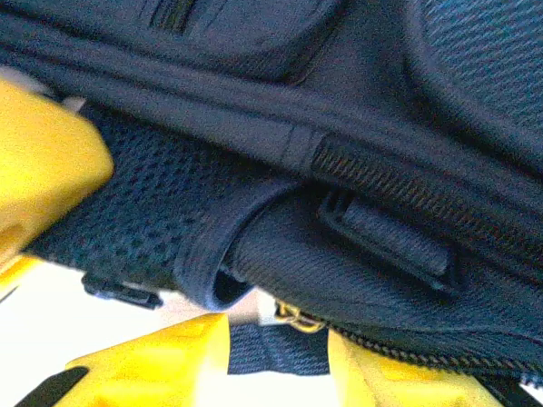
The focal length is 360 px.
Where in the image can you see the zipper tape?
[411, 182]

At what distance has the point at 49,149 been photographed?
7.2cm

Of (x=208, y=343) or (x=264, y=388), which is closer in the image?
(x=208, y=343)

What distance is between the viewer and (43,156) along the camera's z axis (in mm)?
69

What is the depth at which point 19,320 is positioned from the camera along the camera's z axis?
214 millimetres

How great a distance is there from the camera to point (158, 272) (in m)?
0.075

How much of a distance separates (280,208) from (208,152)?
0.076ft

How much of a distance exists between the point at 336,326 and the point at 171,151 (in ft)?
0.183

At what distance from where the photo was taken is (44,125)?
7.4cm

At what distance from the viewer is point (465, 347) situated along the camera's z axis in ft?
0.207

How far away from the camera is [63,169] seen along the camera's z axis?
0.072m

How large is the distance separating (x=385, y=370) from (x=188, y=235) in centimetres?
4.7

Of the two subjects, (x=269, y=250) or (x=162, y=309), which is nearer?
(x=269, y=250)

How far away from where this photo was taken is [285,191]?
0.078 meters

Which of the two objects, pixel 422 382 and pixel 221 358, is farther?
pixel 221 358

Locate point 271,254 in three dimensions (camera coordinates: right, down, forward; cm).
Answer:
(0.0, 1.1, 7.4)

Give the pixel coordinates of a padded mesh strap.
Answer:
[135, 200]

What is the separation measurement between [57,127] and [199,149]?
31mm

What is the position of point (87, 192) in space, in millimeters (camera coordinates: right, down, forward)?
(-42, -3, 80)
